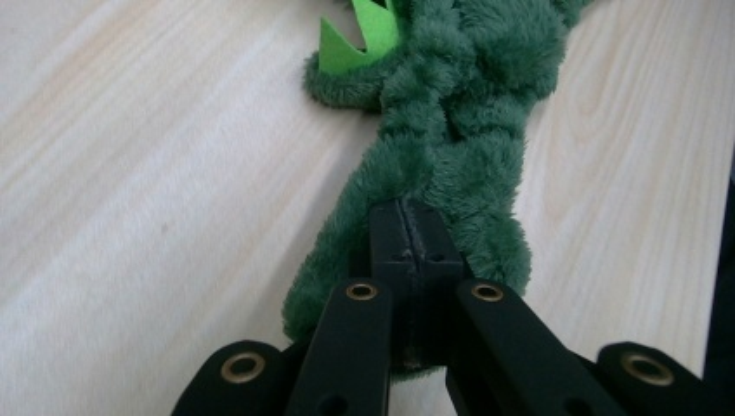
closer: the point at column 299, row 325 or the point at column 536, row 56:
The point at column 299, row 325.
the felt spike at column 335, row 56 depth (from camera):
12 cm.
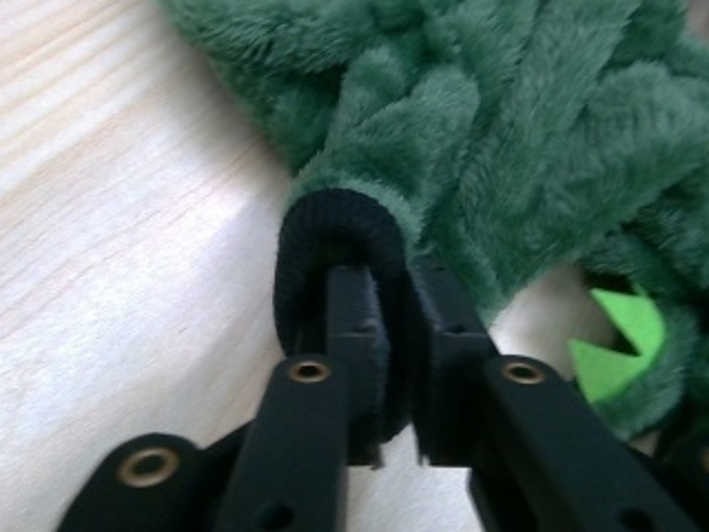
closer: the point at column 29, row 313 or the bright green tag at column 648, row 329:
The point at column 29, row 313.
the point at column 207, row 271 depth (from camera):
11 cm.
